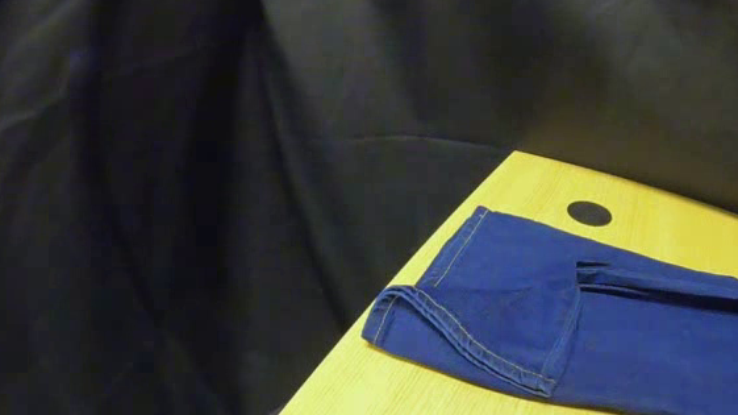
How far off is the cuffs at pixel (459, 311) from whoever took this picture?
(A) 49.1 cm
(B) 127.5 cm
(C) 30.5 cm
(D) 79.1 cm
(C) 30.5 cm

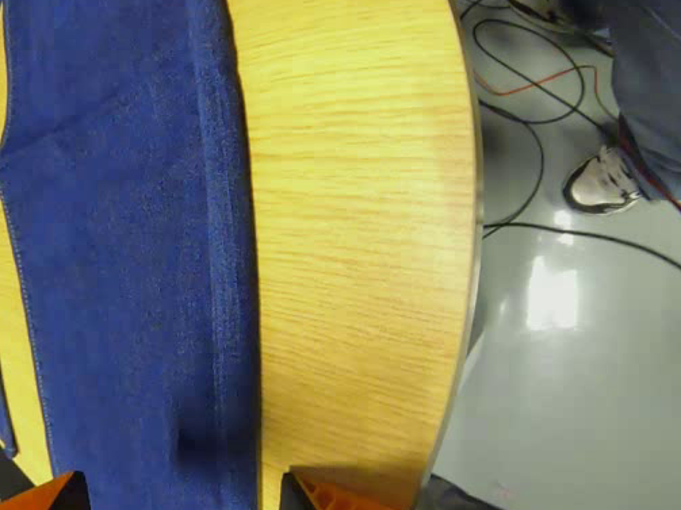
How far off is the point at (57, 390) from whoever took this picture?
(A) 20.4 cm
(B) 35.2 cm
(A) 20.4 cm

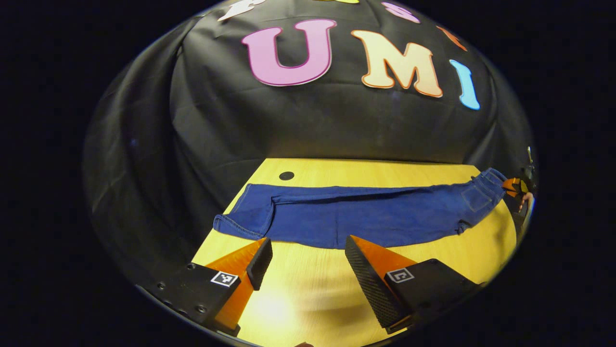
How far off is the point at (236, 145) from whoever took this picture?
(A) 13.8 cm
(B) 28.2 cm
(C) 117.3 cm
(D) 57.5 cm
(D) 57.5 cm

